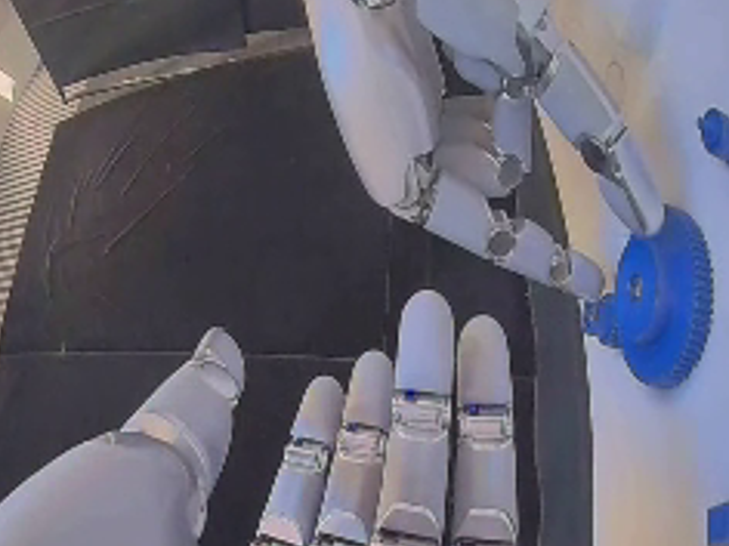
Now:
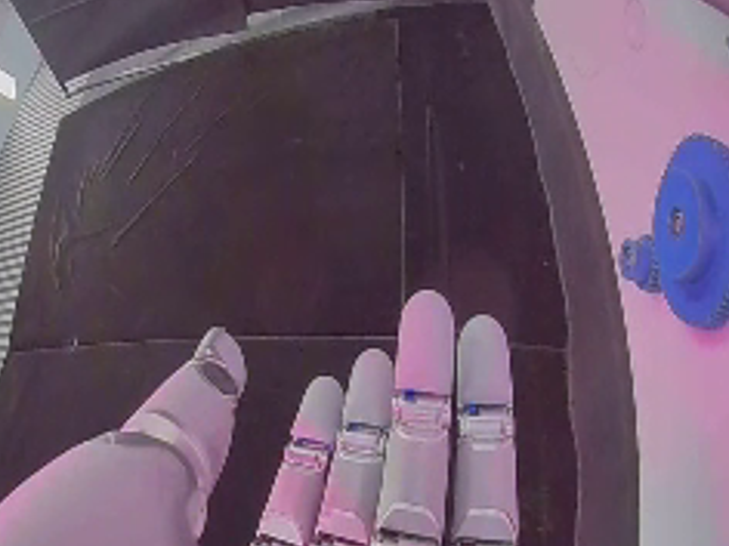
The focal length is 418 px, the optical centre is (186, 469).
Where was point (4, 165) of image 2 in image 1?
[0, 165]
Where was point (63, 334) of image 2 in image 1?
[52, 339]
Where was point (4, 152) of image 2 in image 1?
[0, 152]
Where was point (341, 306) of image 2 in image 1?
[326, 326]
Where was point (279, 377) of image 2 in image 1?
[270, 389]
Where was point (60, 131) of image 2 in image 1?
[56, 135]
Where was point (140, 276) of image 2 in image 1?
[130, 285]
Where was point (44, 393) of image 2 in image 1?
[32, 396]
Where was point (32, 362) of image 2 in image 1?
[20, 365]
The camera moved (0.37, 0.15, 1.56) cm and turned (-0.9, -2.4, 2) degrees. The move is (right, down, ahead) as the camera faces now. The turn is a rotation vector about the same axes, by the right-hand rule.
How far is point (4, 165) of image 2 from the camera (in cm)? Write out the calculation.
Same point in image 1: (0, 165)
Lens distortion: too large to triangulate
Depth by eye ≈ 138.4 cm
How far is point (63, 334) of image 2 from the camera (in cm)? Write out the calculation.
Same point in image 1: (52, 339)
Lens distortion: too large to triangulate
Depth by eye ≈ 100.5 cm
